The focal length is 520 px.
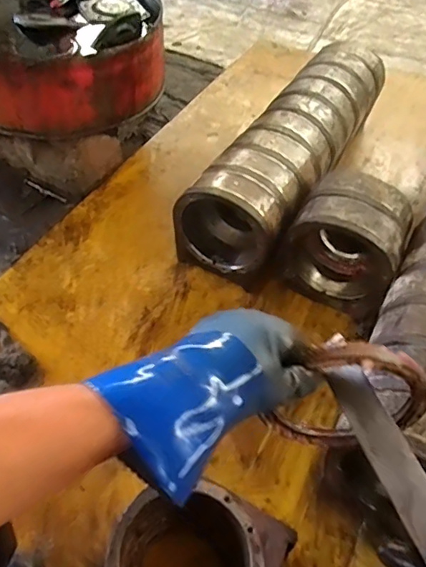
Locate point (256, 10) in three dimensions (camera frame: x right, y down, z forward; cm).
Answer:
(18.6, -116.7, 217.9)

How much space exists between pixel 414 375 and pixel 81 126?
0.97m

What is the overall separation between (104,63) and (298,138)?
1.524 ft

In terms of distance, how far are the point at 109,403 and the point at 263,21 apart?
2131 millimetres

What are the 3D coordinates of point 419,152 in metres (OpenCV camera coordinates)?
(0.610, -0.391, 1.573)

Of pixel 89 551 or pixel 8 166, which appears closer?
pixel 89 551

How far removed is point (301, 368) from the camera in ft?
1.53

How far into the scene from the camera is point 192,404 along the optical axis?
1.258ft

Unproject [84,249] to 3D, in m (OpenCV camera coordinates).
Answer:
(-0.307, -0.082, 1.224)

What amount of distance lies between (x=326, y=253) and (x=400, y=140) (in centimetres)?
66.4

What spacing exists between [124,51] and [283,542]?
989mm

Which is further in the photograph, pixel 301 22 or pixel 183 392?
pixel 301 22

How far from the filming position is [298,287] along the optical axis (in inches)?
46.21

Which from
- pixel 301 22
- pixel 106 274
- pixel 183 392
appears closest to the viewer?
pixel 183 392

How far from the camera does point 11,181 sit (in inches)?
53.32

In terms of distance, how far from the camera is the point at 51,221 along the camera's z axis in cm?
125.6

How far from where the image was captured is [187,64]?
1793 mm

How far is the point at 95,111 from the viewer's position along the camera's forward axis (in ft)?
3.85

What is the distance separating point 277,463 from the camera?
942mm

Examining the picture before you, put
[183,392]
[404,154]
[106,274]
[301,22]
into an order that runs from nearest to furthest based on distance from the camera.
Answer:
[183,392]
[106,274]
[404,154]
[301,22]

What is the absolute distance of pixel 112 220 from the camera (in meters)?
1.30

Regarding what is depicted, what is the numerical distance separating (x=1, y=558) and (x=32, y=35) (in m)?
1.10
